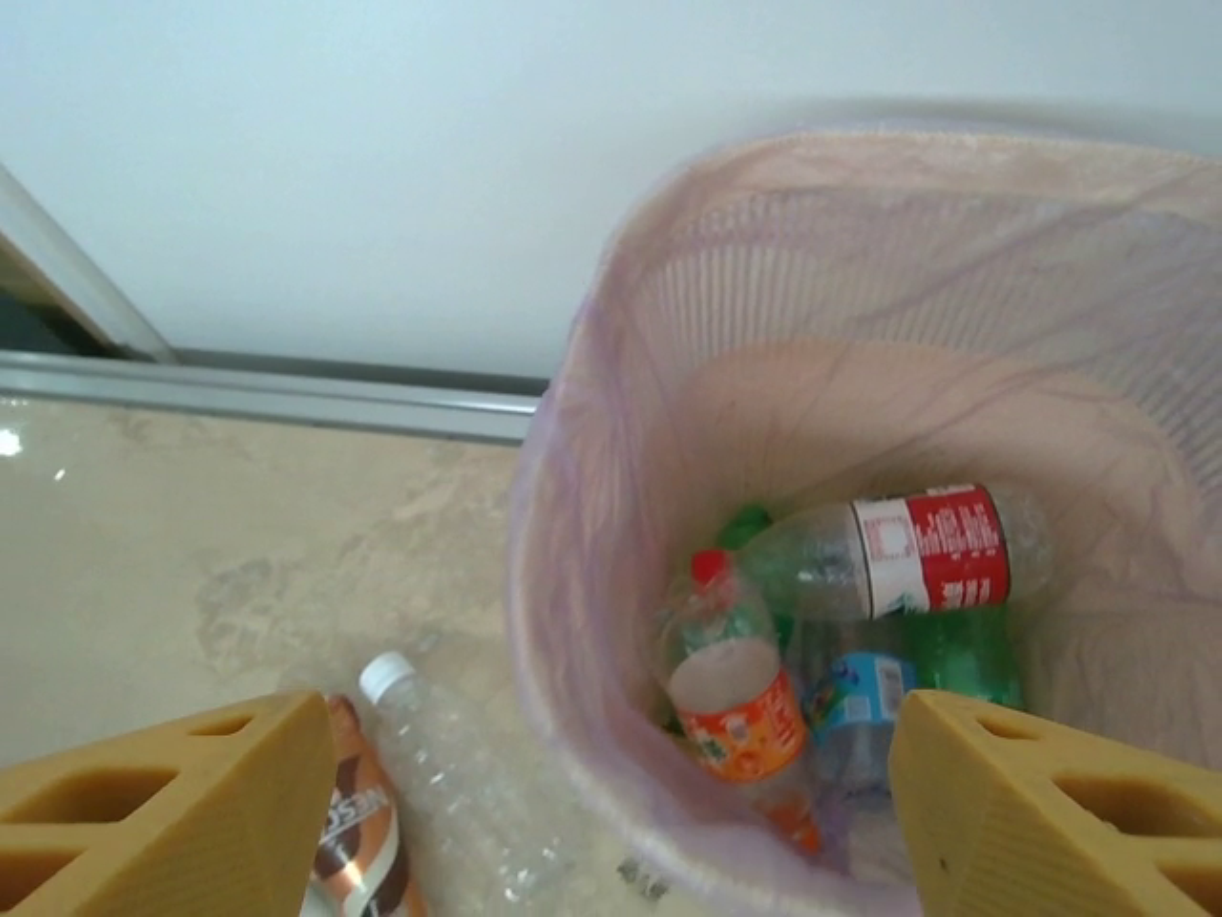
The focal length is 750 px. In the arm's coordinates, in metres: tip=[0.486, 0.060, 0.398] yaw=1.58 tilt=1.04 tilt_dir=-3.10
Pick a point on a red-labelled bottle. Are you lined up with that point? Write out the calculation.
Red-labelled bottle: pixel (915, 553)
Going straight down, the gripper lands at: (641, 814)
Gap right in the image ≈ 0.131 m
Gap up in the image ≈ 0.138 m
Image right, in the arm's axes = (cos(yaw), sin(yaw)) = (cos(1.58), sin(1.58)) = (-0.009, 1.000)
Image up, in the arm's axes = (-sin(yaw), cos(yaw)) = (-1.000, -0.009)
Move = gap right × image right + gap up × image up = 0.131 × (-0.009, 1.000) + 0.138 × (-1.000, -0.009) = (-0.139, 0.130) m
Target = tip + move = (0.486, 0.060) + (-0.139, 0.130) = (0.347, 0.190) m
Distance to move = √((-0.139)² + 0.130²) = 0.190 m
Lined up (within 0.02 m)? 0.190 ≥ 0.02, so no
